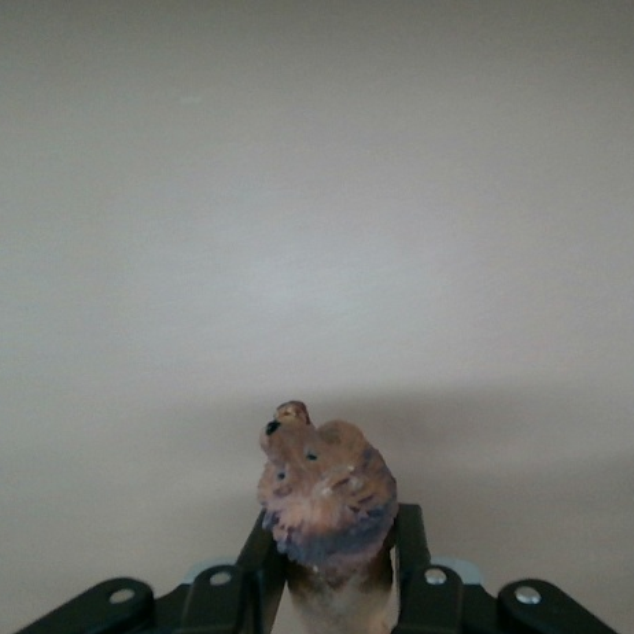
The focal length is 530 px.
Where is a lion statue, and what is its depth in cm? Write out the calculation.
Location: (327, 508)
Endpoints: (271, 531), (391, 531)
Apparent size = 391 - 271 = 120 px
Real size ≈ 2.9 cm
Depth = focal length * real size / apparent size = 530 * 2.9 / 120 = 12.8 cm
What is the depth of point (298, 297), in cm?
31.3
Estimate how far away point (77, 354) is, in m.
0.31
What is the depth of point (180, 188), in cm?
30.9
